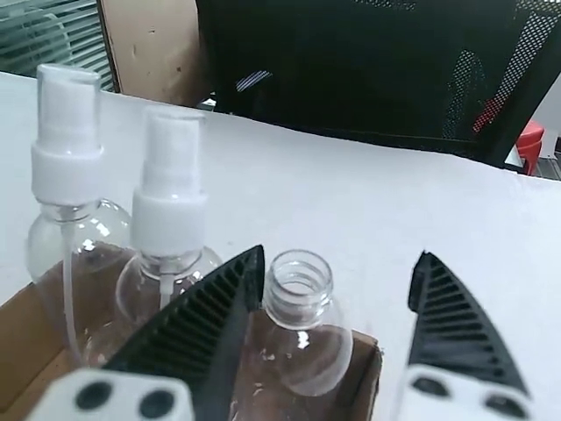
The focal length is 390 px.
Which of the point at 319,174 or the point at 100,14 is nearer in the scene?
the point at 319,174

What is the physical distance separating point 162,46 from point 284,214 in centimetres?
107.4

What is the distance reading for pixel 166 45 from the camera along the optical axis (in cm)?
122.7

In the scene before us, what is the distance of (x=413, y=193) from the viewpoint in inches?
15.13

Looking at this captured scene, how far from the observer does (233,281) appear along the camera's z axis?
115 mm

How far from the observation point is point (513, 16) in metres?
0.414

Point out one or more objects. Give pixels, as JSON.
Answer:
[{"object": "uncapped bottle", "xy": [302, 320]}]

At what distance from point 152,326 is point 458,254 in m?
0.284

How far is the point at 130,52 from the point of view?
1.066 m

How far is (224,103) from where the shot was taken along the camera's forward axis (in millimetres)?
593

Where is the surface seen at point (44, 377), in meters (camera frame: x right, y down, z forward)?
(-0.128, 0.088, 0.208)

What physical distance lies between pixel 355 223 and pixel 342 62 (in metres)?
0.239

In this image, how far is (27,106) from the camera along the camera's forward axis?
1.464 feet

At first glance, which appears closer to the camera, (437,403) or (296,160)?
(437,403)

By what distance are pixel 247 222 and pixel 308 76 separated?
0.267m

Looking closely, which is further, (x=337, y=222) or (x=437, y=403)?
(x=337, y=222)

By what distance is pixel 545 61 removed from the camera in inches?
16.32

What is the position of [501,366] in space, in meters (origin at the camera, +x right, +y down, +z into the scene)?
(0.045, 0.033, 0.084)
